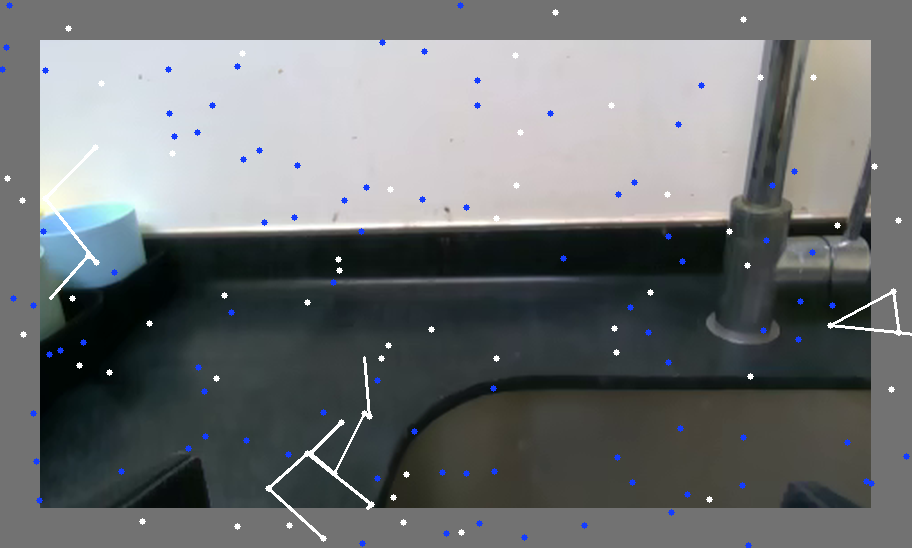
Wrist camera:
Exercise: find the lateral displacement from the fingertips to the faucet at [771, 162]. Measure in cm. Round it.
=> 17 cm right
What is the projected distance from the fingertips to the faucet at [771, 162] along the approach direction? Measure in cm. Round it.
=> 29 cm
